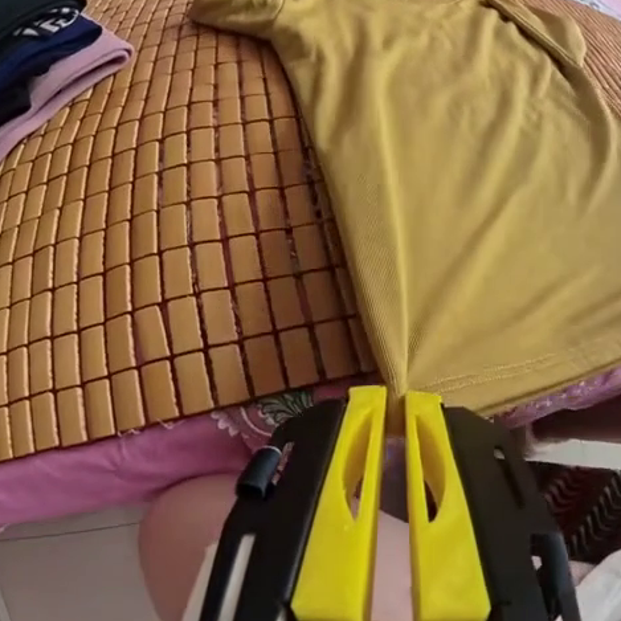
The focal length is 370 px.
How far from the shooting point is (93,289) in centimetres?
32.2

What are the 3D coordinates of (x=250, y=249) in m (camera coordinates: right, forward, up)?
(-0.053, 0.333, 0.054)

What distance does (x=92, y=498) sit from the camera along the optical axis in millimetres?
290

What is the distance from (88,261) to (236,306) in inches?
6.23

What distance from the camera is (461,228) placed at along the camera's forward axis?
332mm

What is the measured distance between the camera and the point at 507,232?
33.4cm

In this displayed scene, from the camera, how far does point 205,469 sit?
0.951 feet

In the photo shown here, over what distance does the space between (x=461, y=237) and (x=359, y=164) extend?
0.379 feet

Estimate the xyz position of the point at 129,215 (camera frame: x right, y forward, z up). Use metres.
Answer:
(-0.176, 0.346, 0.095)

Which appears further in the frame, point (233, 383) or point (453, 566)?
point (233, 383)

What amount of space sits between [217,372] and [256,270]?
91 mm

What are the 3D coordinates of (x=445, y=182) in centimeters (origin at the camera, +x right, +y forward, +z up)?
(12.8, 35.2, 13.3)

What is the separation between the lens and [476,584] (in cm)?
5.2

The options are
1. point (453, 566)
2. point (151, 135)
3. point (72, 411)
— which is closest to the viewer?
point (453, 566)

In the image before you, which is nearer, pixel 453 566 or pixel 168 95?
pixel 453 566

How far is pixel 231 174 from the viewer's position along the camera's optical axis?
362 millimetres

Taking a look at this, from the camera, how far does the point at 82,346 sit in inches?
11.96

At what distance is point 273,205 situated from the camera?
35.0 centimetres

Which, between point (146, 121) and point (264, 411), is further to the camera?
point (146, 121)

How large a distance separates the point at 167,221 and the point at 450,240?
0.258 meters

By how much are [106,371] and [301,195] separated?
0.755 ft

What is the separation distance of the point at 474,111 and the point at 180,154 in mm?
329

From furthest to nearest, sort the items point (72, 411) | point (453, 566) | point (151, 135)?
1. point (151, 135)
2. point (72, 411)
3. point (453, 566)
